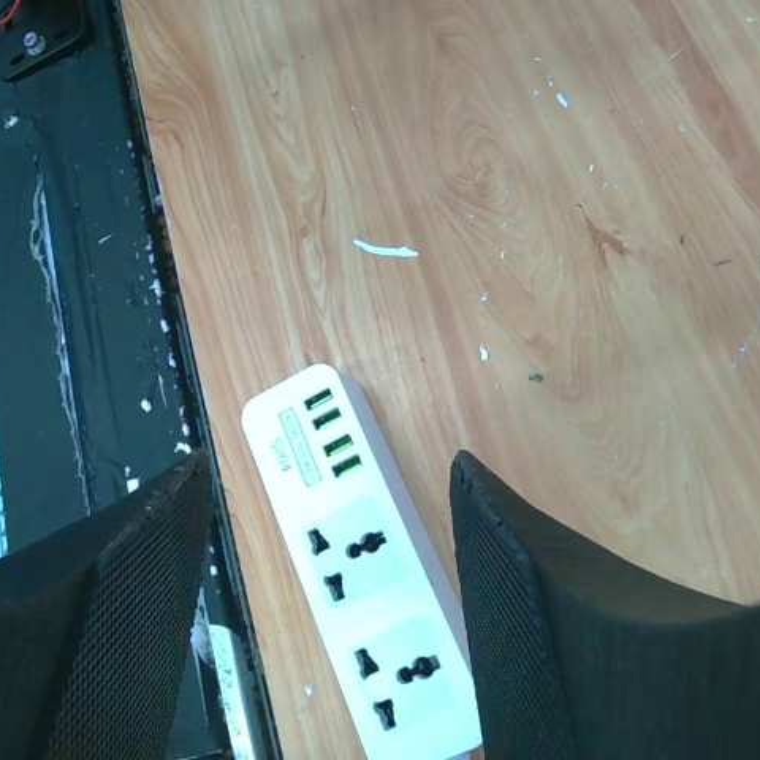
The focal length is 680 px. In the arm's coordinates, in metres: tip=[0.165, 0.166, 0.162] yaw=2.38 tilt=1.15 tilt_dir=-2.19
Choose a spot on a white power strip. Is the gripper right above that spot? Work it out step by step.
White power strip: pixel (376, 585)
Spot straight below the gripper: (447, 510)
Error right in the image ~ -0.023 m
Error up in the image ~ -0.029 m
Image right, in the arm's axes = (cos(yaw), sin(yaw)) = (cos(2.38), sin(2.38)) = (-0.724, 0.690)
Image up, in the arm's axes = (-sin(yaw), cos(yaw)) = (-0.690, -0.724)
Move = error right * image right + error up * image up = -0.023 * (-0.724, 0.690) + (-0.029) * (-0.690, -0.724) = (0.037, 0.005) m
New position = tip + move = (0.165, 0.166) + (0.037, 0.005) = (0.202, 0.171) m
Distance to move = sqrt(0.037**2 + 0.005**2) = 0.037 m
Lined up (within 0.02 m)? 0.037 >= 0.02, so no
